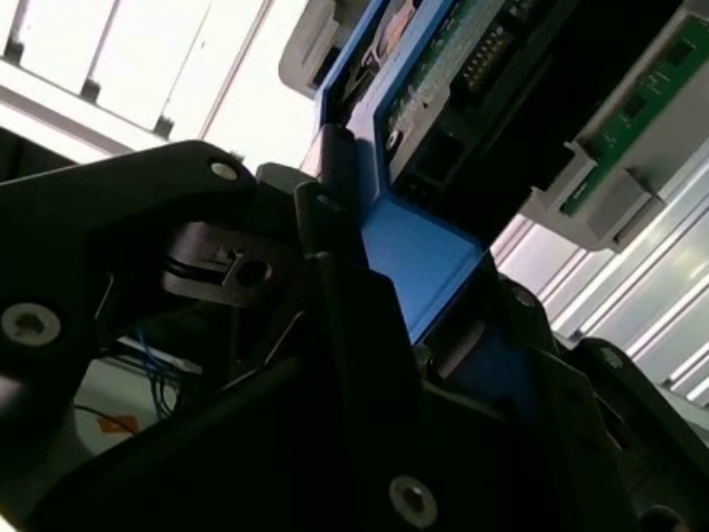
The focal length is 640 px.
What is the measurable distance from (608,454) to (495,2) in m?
0.081

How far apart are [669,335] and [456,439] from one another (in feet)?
1.203

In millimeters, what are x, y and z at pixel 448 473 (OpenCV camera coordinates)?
(11, 23, 72)

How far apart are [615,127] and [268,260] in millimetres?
251

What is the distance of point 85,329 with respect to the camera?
0.233 feet

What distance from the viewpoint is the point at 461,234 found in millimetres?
126

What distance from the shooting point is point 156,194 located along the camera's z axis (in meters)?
0.096

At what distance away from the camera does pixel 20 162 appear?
3.881ft

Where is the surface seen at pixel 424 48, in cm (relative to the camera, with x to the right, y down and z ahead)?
(1.7, -5.3, 15.2)

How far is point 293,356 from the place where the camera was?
8.8 centimetres

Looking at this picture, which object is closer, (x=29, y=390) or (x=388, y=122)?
(x=29, y=390)

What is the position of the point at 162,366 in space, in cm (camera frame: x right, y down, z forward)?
(-38.1, 19.8, 125.4)

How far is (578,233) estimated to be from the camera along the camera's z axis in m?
0.350

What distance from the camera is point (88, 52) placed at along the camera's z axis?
0.303 meters

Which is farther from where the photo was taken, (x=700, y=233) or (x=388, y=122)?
(x=700, y=233)

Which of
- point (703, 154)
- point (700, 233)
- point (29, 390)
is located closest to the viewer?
point (29, 390)

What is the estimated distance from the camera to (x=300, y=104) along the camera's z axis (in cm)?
31.9

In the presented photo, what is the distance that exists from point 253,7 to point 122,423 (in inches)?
50.51

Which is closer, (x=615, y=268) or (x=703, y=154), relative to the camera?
(x=703, y=154)

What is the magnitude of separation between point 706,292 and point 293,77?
277 mm

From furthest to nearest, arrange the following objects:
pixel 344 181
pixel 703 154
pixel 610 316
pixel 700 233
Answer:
pixel 610 316
pixel 700 233
pixel 703 154
pixel 344 181

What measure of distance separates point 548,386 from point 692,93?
0.272 metres

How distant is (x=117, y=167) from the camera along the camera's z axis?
9.8 centimetres
